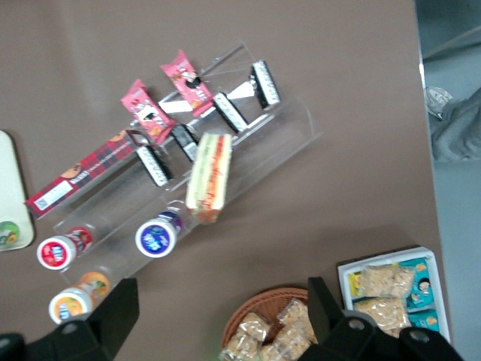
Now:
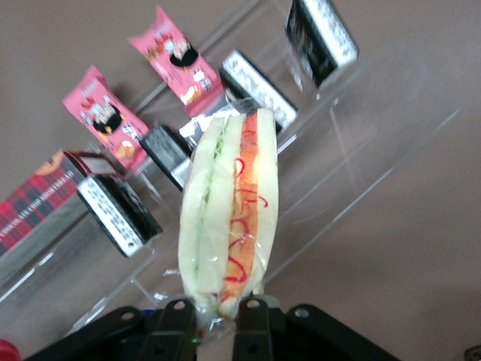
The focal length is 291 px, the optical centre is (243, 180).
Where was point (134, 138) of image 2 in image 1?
[161, 124]
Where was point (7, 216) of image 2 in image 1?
[93, 161]
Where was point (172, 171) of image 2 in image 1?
[184, 147]
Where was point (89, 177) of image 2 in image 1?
[142, 146]
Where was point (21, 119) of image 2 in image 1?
[85, 102]
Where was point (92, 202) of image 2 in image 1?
[143, 158]
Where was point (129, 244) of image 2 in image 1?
[160, 180]
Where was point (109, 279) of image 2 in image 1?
[135, 206]
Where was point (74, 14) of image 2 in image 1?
[123, 39]
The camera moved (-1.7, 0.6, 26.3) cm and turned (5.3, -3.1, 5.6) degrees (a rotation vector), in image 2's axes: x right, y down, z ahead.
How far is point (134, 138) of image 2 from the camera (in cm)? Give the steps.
Match in image 1: (161, 124)
Lens distortion: small
Corrected for the turn = (161, 124) rotated by (-5.3, 3.1, -5.6) degrees = (175, 159)
Parallax in x = 175 - 134 = 41 px
Pixels from centre = 175 - 243 = -68 px
Depth = (focal length × move right - pixels from centre × move ahead) / parallax = (291 × (-1.7) - (-68) × 26.3) / 41 = (-494.7 - (-1788.4)) / 41 = 1293.7 / 41 = 31.6 cm
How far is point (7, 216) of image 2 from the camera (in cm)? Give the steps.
Match in image 1: (93, 161)
Lens distortion: small
Corrected for the turn = (93, 161) rotated by (-5.3, 3.1, -5.6) degrees = (113, 202)
Parallax in x = 113 - 7 = 106 px
Pixels from centre = 113 - 243 = -130 px
Depth = (focal length × move right - pixels from centre × move ahead) / parallax = (291 × (-1.7) - (-130) × 26.3) / 106 = (-494.7 - (-3419)) / 106 = 2924.3 / 106 = 27.6 cm
